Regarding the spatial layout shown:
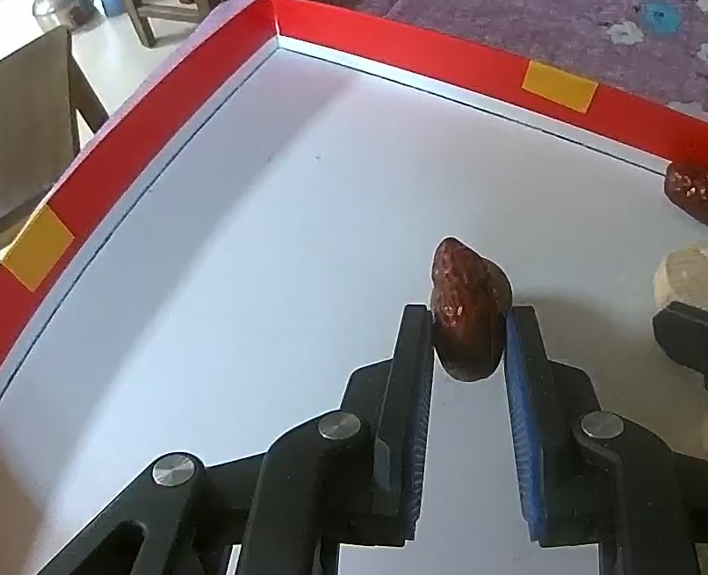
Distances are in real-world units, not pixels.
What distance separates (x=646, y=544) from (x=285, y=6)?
0.21 meters

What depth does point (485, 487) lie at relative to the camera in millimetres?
130

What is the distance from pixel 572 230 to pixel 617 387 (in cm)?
5.3

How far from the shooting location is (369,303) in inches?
6.20

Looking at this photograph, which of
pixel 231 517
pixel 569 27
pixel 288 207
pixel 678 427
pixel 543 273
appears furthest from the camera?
pixel 569 27

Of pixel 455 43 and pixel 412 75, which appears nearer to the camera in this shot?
pixel 455 43

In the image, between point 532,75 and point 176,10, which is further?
point 176,10

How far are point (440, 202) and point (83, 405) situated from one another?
0.13 meters

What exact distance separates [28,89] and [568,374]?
2.704 feet

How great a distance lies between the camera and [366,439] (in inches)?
3.27

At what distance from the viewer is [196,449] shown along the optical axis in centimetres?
14.3

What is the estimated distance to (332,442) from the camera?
82 millimetres

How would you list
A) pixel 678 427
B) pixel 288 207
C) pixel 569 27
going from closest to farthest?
pixel 678 427 → pixel 288 207 → pixel 569 27

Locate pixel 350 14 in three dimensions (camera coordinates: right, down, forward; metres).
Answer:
(-0.004, -0.101, 0.185)

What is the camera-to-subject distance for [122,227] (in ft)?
0.58

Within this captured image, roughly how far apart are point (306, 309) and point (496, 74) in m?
0.10

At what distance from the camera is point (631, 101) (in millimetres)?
153

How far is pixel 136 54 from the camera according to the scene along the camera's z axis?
53.75 inches

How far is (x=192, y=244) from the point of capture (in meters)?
0.17

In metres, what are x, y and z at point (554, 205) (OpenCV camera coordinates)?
(0.064, -0.026, 0.164)

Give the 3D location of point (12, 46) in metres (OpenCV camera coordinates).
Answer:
(-1.268, -0.757, 1.509)

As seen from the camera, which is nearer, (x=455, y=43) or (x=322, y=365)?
(x=322, y=365)
